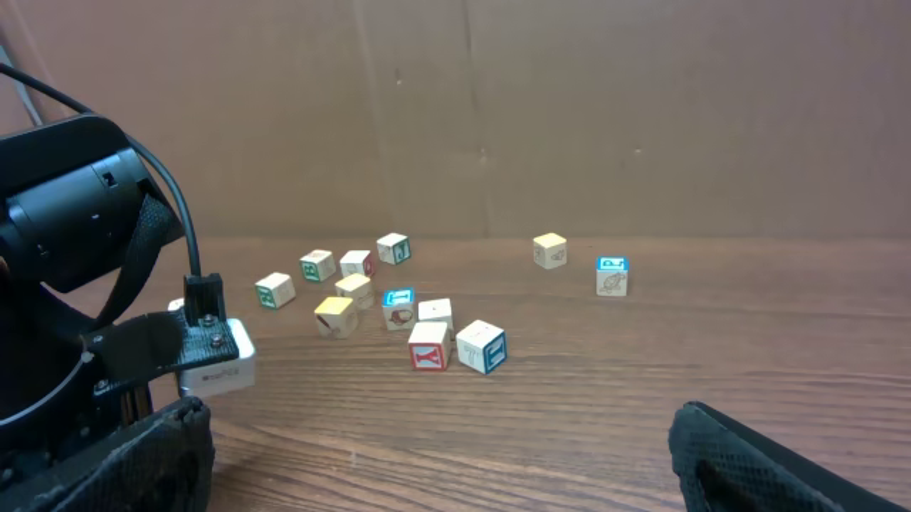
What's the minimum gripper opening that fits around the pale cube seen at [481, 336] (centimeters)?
4.1 centimeters

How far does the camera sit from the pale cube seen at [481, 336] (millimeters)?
Approximately 391 millimeters.

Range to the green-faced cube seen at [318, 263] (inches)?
The green-faced cube seen at [318, 263] sits about 22.6 inches away.

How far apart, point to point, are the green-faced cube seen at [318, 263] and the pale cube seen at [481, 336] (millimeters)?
roughly 272 millimeters

